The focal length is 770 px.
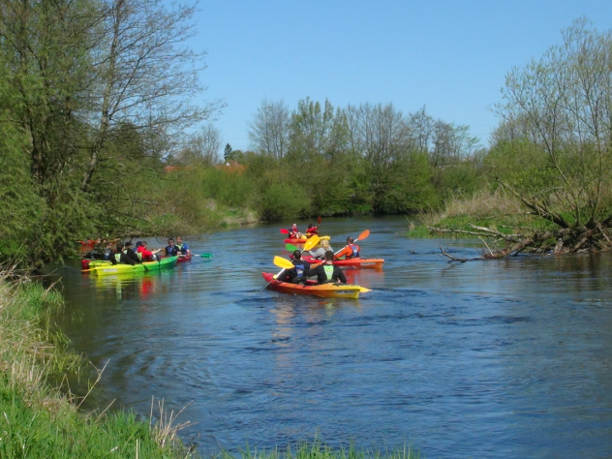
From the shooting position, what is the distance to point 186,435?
7146mm

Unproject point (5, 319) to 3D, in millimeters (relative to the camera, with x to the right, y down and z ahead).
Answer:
(-3798, 1131, 9725)

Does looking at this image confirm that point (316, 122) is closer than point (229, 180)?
No

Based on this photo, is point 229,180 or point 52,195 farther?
point 229,180

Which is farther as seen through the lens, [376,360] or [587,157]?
[587,157]

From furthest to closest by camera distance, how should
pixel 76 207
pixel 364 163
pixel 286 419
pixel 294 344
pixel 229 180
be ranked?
pixel 364 163
pixel 229 180
pixel 76 207
pixel 294 344
pixel 286 419

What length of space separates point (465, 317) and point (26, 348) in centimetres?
745

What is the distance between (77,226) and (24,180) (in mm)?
2319

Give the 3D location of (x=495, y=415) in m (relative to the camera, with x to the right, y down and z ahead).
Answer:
(1.89, 1.86, 7.73)

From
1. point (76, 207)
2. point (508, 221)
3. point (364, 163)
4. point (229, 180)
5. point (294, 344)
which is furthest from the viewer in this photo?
point (364, 163)

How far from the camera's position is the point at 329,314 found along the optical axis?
1430 cm

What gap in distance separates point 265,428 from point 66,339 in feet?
17.6

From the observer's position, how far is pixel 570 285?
16334 millimetres

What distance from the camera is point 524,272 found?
62.2ft

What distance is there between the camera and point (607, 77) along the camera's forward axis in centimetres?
2027

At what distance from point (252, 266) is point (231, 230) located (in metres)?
21.2

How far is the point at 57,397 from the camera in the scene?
6.91 meters

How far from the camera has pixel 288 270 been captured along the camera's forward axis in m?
17.5

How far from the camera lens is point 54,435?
511 centimetres

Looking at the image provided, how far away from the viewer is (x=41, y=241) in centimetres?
1727

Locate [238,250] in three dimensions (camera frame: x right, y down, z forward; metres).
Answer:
(-2.59, 0.80, 29.57)

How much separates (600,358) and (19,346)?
704cm

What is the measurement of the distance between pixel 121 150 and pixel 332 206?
40.1m
